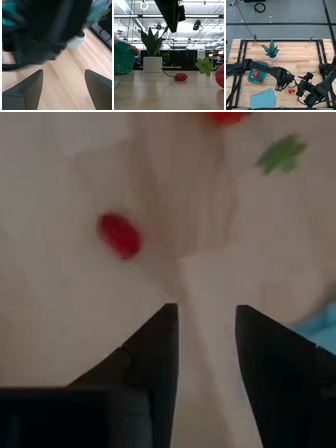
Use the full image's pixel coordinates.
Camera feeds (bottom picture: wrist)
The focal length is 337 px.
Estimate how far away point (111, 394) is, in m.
0.04
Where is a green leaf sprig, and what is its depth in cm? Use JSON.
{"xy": [281, 155], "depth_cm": 21.0}
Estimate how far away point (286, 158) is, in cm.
21.1
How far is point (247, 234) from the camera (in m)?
0.22
